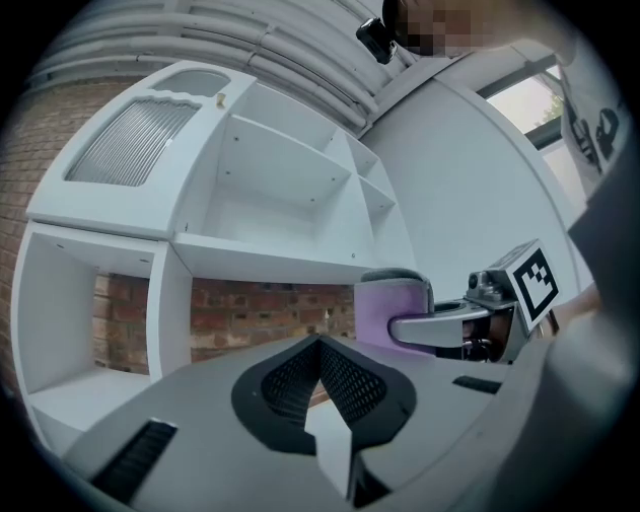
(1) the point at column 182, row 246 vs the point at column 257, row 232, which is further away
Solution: the point at column 257, row 232
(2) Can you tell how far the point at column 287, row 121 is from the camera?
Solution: 51.2 cm
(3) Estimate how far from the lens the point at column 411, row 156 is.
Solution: 86.5 cm
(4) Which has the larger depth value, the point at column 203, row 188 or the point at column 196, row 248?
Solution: the point at column 203, row 188
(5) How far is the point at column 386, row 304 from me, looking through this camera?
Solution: 16.1 cm
